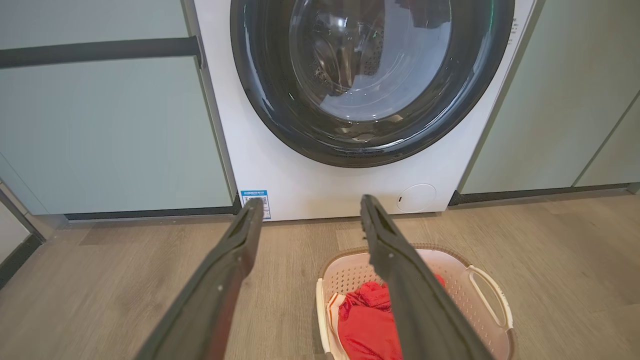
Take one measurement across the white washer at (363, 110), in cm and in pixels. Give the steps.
Real size ≈ 60.6 cm
Endpoints: (218, 110), (491, 110)
Apparent size = 491 − 218 = 273 px
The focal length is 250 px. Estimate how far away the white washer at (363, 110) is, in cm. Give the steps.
Depth = focal length × real size ÷ apparent size = 250 × 60.6 ÷ 273 = 55.5 cm
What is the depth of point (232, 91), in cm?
47.7
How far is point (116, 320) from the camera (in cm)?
51.6
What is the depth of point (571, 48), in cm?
50.3
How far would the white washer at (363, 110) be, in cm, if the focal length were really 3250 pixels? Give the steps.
Depth = focal length × real size ÷ apparent size = 3250 × 60.6 ÷ 273 = 721.4 cm
